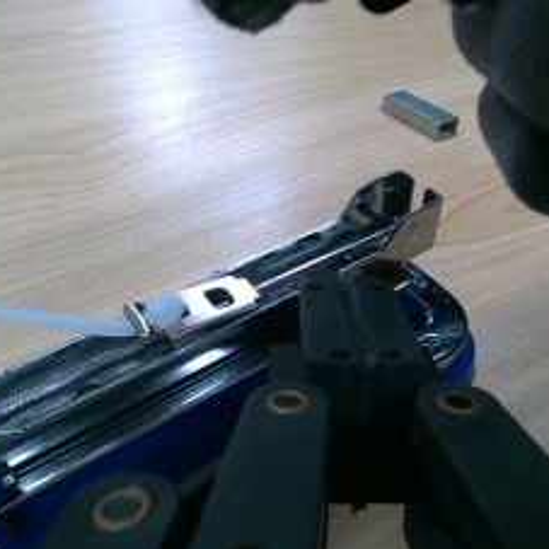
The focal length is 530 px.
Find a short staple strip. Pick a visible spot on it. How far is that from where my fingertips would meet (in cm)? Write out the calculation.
Where the fingertips would meet: at (332, 325), depth: about 11.4 cm
Short staple strip: at (422, 114), depth: about 23.0 cm
Forward = object depth - fingertip depth = 23.0 - 11.4 = 11.6 cm
Right of the fingertips: about 4.9 cm
Down from the fingertips: about -8.5 cm
Total distance = sqrt(forward^2 + right^2 + down^2) = sqrt(11.6^2 + 4.9^2 + (-8.5)^2) = 15.2 cm
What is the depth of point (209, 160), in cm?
20.9
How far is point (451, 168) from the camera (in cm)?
21.0
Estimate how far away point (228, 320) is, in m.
0.09
